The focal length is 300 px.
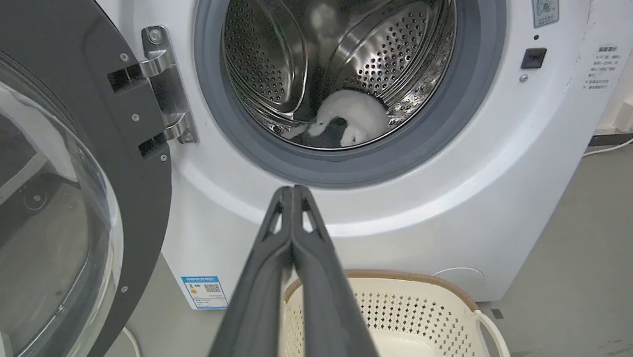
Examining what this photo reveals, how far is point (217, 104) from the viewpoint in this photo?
0.350 meters

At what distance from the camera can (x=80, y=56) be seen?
0.223m

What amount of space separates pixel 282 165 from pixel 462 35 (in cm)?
26.8

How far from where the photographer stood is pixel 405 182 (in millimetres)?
433

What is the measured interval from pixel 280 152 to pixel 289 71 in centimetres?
35.3

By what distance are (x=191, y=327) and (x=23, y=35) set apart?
22.74 inches

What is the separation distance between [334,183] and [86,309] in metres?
0.314

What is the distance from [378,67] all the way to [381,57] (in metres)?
0.022

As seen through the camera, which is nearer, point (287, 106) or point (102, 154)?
point (102, 154)

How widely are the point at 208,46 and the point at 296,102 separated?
44.6 centimetres

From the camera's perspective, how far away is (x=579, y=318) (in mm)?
584

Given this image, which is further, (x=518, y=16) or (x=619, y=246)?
(x=619, y=246)

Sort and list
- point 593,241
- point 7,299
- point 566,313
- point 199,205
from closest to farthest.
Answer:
point 7,299 → point 199,205 → point 566,313 → point 593,241

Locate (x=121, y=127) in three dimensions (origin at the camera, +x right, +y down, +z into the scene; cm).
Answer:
(-19.1, -4.9, 27.1)

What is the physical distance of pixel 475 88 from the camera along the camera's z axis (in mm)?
352

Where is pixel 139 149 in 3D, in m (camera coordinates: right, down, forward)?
(-0.190, -0.031, 0.300)

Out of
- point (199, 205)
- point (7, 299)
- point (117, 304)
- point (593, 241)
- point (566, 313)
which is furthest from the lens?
point (593, 241)

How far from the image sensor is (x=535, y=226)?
464mm

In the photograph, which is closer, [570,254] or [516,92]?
[516,92]

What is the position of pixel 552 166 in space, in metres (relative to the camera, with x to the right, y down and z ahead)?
(0.304, -0.016, 0.399)

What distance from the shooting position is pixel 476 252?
1.624 feet

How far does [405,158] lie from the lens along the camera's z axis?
408mm

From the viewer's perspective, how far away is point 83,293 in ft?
0.848
